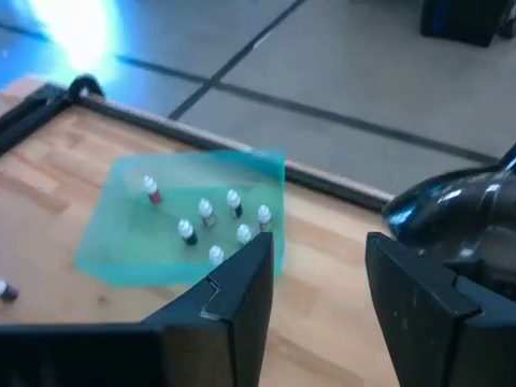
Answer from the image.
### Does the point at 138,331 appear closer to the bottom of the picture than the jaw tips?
Yes.

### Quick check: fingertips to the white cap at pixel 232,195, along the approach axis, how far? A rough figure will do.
Roughly 37 cm.

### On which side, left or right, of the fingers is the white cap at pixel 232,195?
Left.

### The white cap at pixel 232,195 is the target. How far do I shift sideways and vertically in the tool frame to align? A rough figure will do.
10 cm to the left, 12 cm down.

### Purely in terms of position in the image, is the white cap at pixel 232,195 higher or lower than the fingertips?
Higher.

